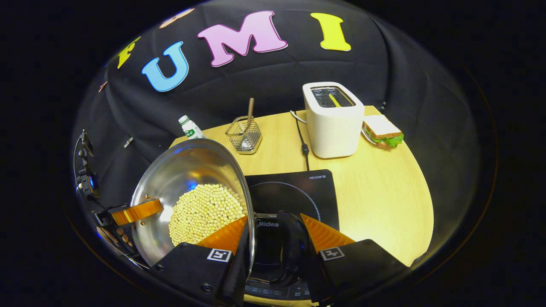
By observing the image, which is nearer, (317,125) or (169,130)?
(317,125)

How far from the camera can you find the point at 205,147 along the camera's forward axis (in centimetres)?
16.7

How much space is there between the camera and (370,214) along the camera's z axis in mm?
217

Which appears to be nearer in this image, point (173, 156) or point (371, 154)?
point (173, 156)

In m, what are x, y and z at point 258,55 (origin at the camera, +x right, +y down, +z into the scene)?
(-0.070, -0.530, 0.463)

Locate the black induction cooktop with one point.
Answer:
(298, 187)

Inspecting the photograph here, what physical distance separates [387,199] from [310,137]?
285 millimetres

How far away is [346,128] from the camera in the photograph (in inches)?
10.32

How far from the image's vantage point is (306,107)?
32.4 centimetres

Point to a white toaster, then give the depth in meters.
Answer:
[332,119], 0.251 meters

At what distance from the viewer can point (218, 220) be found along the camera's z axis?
155 millimetres

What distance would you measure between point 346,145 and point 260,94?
53.1 centimetres

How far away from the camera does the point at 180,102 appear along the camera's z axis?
24.62 inches

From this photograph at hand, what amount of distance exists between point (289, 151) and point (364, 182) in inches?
9.38

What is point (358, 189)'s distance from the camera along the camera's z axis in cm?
27.0

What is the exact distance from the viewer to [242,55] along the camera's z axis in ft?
1.49

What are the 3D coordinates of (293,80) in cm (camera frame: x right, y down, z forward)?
(9.6, -42.4, 56.8)

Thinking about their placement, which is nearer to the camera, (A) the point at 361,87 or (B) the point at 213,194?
(B) the point at 213,194

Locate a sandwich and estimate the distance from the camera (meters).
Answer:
[381, 132], 0.295 meters

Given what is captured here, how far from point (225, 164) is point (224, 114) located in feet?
2.25
